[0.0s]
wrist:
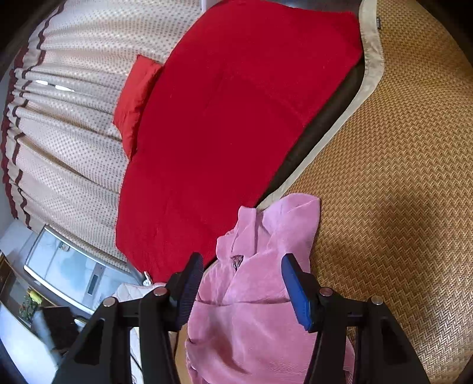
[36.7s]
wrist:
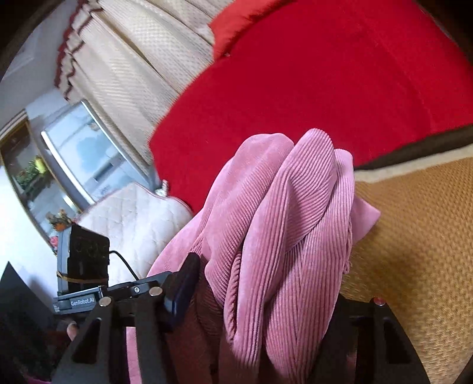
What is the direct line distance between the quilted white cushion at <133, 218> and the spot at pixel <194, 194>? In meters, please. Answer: Approximately 0.37 m
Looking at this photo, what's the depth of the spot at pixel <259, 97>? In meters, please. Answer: Approximately 0.44 m
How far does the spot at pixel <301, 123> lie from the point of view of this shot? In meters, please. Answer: Approximately 0.38 m
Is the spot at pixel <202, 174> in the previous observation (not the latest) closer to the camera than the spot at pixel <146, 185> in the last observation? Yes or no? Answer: Yes
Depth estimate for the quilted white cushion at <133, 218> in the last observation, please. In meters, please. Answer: Approximately 0.79 m
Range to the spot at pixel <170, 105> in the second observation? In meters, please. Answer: Approximately 0.92 m
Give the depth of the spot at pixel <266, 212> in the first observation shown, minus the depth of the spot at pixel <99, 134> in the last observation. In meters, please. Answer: -0.76 m
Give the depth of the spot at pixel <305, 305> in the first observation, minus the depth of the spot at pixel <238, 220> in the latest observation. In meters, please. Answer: -0.03 m
